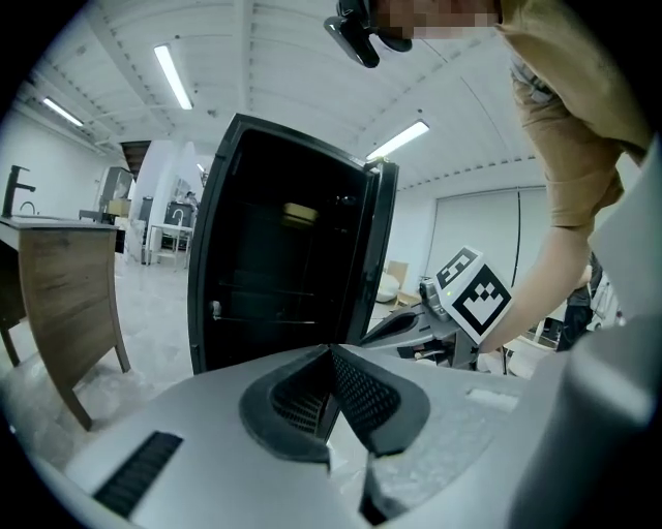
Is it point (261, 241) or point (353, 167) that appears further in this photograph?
point (261, 241)

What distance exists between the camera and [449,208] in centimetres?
284.3

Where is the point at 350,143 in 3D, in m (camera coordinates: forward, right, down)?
(2.508, 0.382, -2.336)

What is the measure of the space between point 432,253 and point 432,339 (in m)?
3.786

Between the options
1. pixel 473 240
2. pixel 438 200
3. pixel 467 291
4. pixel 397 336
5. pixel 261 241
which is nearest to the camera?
pixel 467 291

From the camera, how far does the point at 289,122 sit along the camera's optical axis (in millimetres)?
2123

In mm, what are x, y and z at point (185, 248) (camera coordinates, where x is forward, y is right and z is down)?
(2644, -3097, -373)

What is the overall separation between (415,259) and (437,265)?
0.509m

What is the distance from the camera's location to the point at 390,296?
3269 millimetres

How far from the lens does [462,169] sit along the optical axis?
221.2 cm

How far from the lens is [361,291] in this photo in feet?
1.221

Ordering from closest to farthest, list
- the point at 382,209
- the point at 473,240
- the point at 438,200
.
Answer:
the point at 382,209, the point at 473,240, the point at 438,200

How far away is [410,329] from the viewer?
16.8cm

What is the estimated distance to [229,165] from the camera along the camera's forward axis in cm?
24.1

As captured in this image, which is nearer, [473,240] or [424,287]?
[424,287]

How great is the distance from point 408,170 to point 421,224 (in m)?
1.270

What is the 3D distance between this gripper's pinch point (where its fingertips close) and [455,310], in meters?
0.109

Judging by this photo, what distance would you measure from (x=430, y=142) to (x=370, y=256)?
9.742 ft

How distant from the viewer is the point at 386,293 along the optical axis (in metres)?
3.294

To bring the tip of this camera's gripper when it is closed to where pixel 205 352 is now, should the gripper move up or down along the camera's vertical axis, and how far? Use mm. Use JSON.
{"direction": "down", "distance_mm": 140}

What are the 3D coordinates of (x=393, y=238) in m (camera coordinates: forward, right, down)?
(4.094, 1.750, -0.763)

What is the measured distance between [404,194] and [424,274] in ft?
7.243

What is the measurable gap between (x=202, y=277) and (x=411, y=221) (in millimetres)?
4208

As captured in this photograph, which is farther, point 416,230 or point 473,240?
point 416,230

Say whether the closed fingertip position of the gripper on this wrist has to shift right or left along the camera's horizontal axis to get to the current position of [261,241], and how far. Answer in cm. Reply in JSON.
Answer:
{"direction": "left", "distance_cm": 26.0}

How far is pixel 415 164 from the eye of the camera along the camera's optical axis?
2.639 meters

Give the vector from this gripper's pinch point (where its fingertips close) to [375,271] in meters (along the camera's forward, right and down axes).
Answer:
(0.259, 0.103, -0.040)
